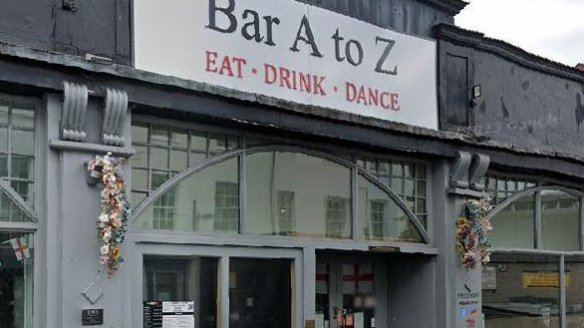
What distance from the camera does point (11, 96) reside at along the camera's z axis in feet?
24.1

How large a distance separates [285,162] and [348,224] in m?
1.22

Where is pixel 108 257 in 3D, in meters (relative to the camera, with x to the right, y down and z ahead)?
(-1.57, 0.80, 7.48)

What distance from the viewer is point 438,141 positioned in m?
10.8

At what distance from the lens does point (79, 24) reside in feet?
25.5

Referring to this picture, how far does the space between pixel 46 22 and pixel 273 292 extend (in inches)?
146

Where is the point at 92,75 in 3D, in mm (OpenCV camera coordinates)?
(-1750, -779, 7608)

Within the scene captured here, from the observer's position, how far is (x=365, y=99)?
10.1 meters

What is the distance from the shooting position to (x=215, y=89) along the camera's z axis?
8.42m

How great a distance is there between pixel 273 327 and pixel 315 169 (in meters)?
1.82

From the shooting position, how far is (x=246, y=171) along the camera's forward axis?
357 inches

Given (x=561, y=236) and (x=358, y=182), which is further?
(x=561, y=236)

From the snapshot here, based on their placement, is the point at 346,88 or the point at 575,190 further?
the point at 575,190

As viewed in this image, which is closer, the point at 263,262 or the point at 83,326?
the point at 83,326

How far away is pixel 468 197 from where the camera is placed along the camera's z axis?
11165mm

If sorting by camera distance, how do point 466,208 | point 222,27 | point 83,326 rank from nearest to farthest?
point 83,326, point 222,27, point 466,208

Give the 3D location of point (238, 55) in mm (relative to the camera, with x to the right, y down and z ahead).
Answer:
(-552, -1127, 8903)

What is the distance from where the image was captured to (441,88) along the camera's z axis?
11.1 meters

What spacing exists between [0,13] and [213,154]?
8.16 feet

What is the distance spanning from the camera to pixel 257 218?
9.18 m

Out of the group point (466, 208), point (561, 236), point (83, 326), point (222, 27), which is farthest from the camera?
point (561, 236)

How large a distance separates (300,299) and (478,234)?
2811 mm

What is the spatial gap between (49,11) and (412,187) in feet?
17.0
